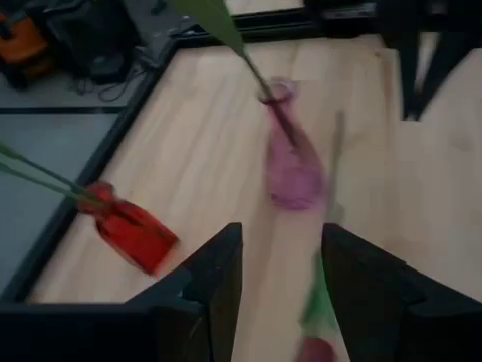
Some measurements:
**Gripper frame: the broad leaf at (205,16)'s up/down offset from the tool axis? No need to be exact.**
Relative to where the jaws point in the wrist view, the broad leaf at (205,16) is 9 cm up.

**Align with the vase at (131,230): left or right?**
To grasp the vase at (131,230), the jaws have to slide left.

**How far is the broad leaf at (205,16) laterally from where the fingertips are? No need to be exact.**
The sideways correction needed to align the end effector with the broad leaf at (205,16) is 5 cm to the left.

**If the hand keeps moving straight where it points, how far until the fingertips are level with the broad leaf at (205,16)? No need to be exact.**
For the fingertips to be even with the broad leaf at (205,16), the arm must advance 18 cm.

**Please tell me the depth of the vase at (131,230) as seen from the camera. No need to be exact.**
The z-distance from the camera to the vase at (131,230) is 33 cm.

